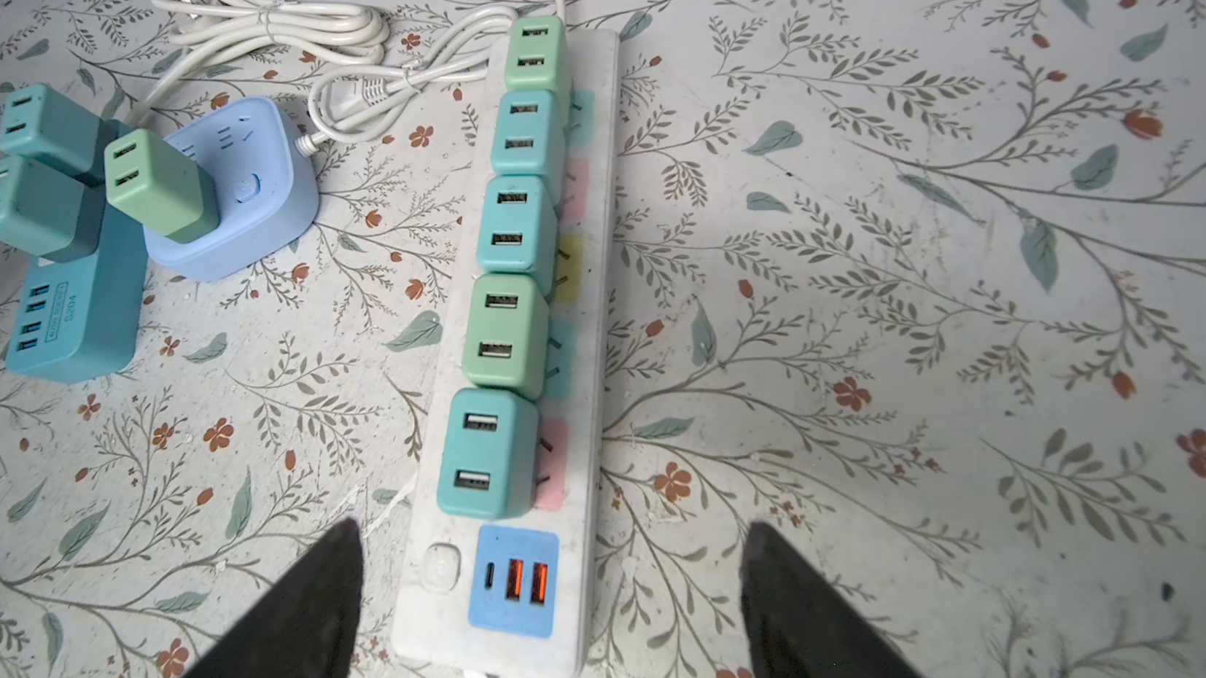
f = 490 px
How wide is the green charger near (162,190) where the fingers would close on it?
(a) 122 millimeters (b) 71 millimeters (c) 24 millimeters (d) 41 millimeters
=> (d)
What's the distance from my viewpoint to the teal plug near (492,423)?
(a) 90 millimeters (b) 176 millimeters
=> (b)
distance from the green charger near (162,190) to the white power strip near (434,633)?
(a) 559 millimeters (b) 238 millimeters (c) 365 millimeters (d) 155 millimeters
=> (b)
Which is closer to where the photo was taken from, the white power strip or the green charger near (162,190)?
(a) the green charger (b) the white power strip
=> (b)
